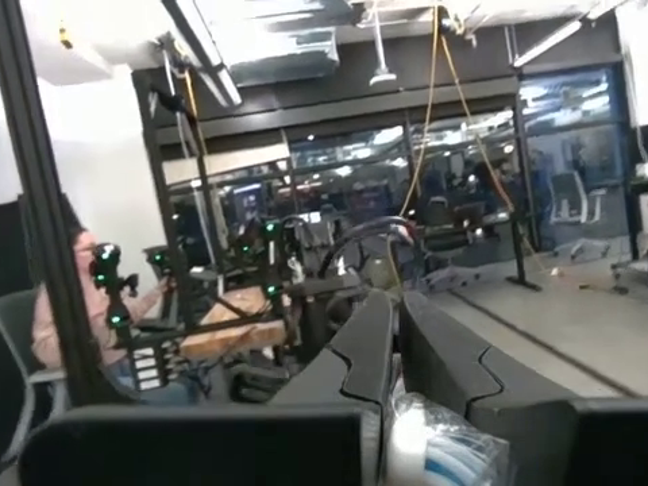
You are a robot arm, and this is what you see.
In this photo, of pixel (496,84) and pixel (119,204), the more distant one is pixel (496,84).
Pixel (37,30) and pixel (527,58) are 14.3 feet apart.
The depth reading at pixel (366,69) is 15.1 feet.
